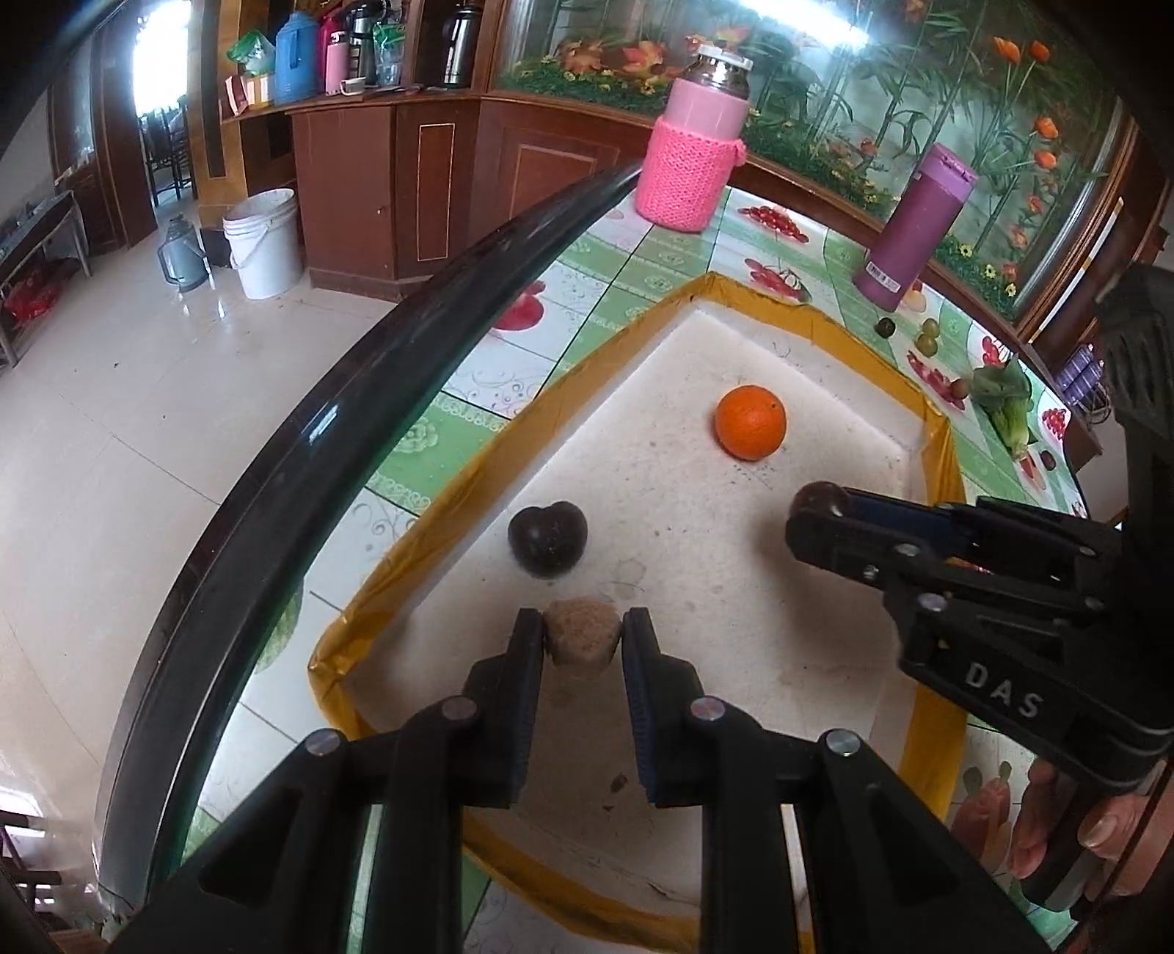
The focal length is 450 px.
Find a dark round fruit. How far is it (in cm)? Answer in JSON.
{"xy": [548, 538], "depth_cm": 14.4}
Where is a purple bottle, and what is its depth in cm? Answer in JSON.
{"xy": [894, 263], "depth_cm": 34.9}
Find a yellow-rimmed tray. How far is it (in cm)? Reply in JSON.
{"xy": [797, 643], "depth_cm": 16.2}
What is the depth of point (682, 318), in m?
0.251
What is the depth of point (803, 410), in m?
0.241
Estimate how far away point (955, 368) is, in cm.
38.1
